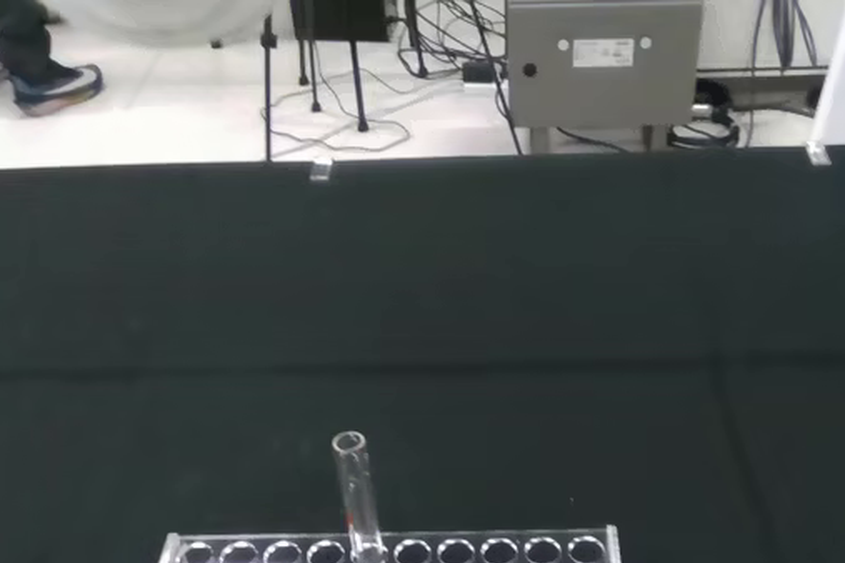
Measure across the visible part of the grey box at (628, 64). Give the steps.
Physical span ≈ 40.2 cm
Opposite edges: (510, 64), (695, 64)
Span in pixels = 695 − 510 = 185 px
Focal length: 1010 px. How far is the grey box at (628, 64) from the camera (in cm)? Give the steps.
Depth = focal length × physical span / span in pixels = 1010 × 40.2 / 185 = 219.5 cm
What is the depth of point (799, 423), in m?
0.734
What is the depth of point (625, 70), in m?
2.226
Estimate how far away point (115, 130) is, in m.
2.801
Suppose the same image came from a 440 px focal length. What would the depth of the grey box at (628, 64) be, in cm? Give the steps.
Depth = focal length × physical span / span in pixels = 440 × 40.2 / 185 = 95.6 cm
